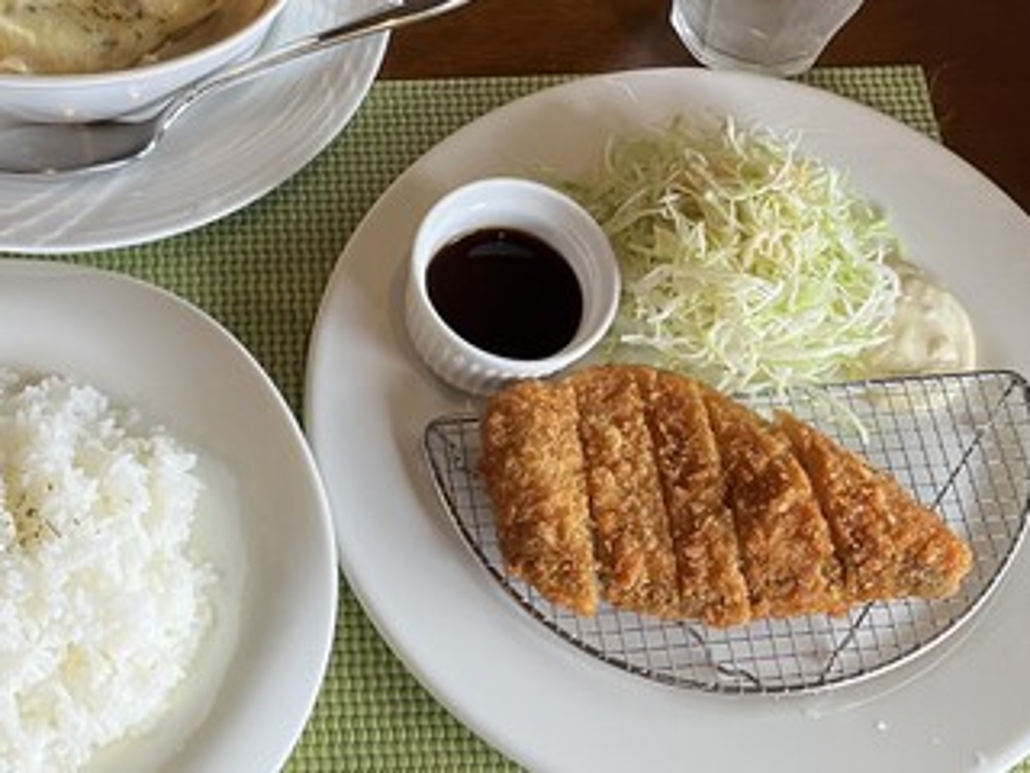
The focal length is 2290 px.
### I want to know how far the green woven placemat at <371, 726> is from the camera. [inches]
Roughly 29.3 in

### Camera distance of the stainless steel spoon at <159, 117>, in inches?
Roughly 32.1 in

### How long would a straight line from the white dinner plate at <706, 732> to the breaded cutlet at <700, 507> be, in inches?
Roughly 3.0 in

